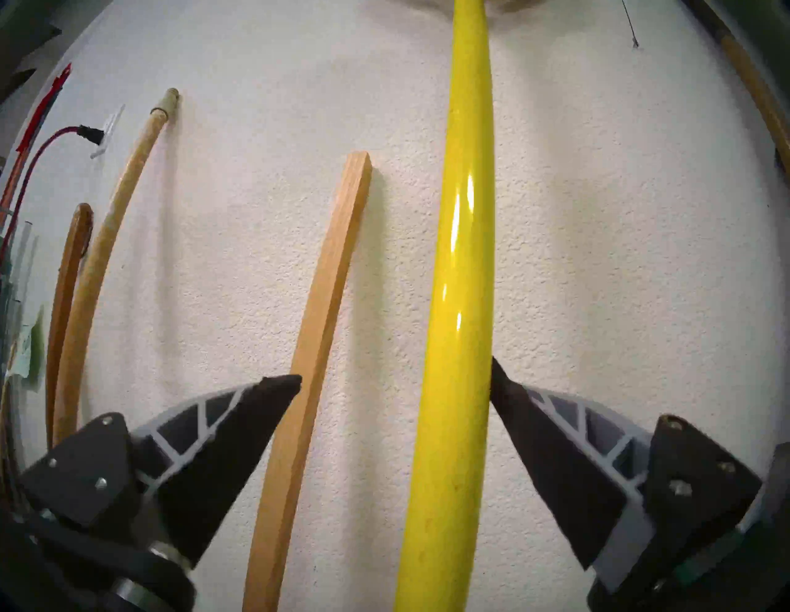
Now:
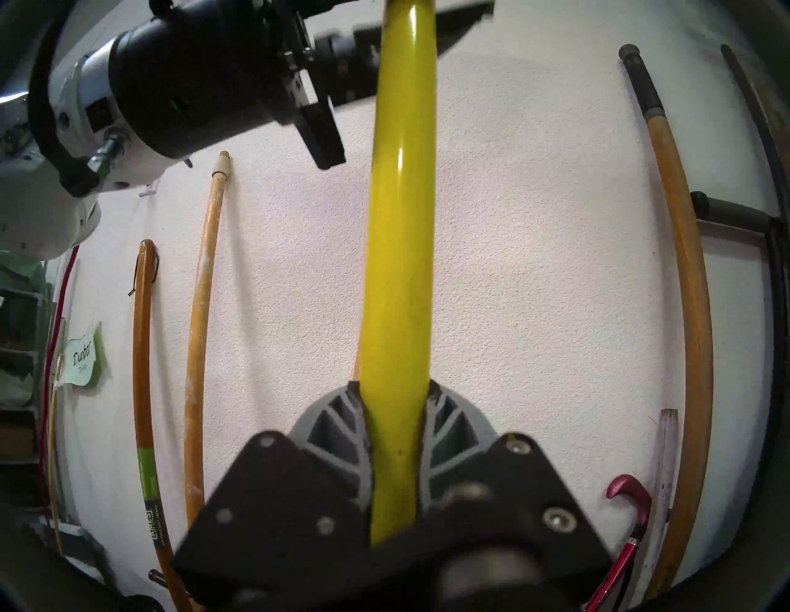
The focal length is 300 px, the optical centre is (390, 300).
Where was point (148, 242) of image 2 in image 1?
[84, 207]
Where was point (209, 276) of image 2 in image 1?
[112, 234]
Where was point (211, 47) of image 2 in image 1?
moved
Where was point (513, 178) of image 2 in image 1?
[566, 84]
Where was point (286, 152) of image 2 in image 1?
[242, 79]
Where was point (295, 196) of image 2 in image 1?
[244, 128]
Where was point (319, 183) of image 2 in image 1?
[276, 107]
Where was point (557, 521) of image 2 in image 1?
on the gripper
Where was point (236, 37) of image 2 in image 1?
moved
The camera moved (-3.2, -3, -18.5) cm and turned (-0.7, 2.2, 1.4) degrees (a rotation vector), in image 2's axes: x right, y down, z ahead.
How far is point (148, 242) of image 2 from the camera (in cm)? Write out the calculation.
Same point in image 1: (84, 207)
Lens distortion: too large to triangulate
Estimated depth ~ 57.4 cm
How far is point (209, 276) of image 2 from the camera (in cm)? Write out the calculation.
Same point in image 1: (112, 234)
Lens distortion: too large to triangulate
Estimated depth ~ 45.3 cm
